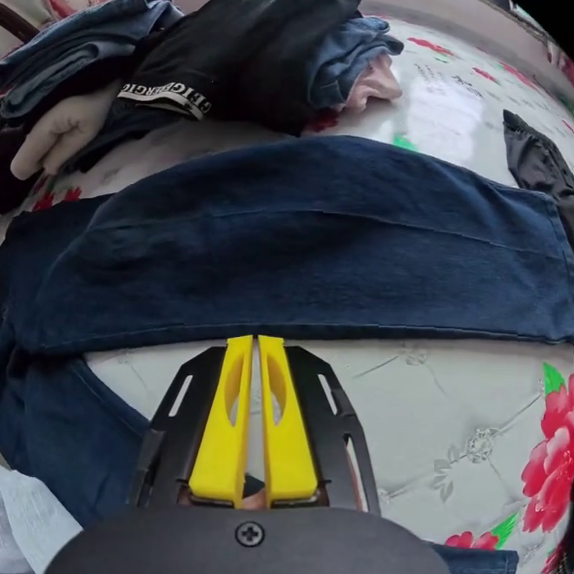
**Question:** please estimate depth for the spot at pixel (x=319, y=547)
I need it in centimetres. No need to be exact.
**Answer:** Estimated at 3 centimetres.

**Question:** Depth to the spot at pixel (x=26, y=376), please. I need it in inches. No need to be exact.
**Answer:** Maybe 8 inches.

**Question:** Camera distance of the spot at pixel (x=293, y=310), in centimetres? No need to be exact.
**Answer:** Roughly 20 centimetres from the viewpoint.

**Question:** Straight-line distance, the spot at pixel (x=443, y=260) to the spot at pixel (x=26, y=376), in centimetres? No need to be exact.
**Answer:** The distance is about 53 centimetres.

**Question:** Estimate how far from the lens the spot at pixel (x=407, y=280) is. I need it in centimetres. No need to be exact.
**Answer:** Looks like 21 centimetres.

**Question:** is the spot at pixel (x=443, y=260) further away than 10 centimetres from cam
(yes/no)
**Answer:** Yes

